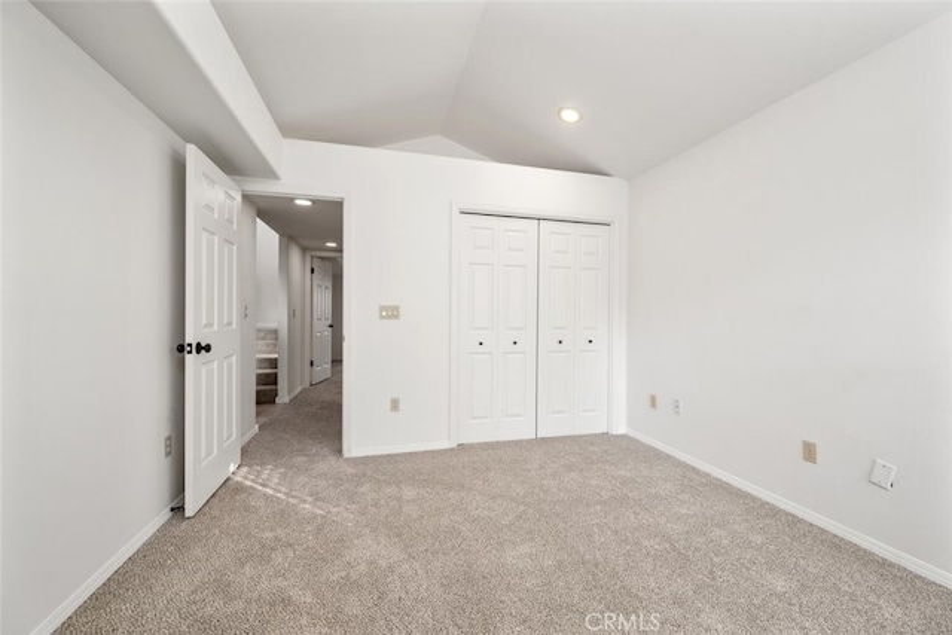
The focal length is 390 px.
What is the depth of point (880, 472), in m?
1.752
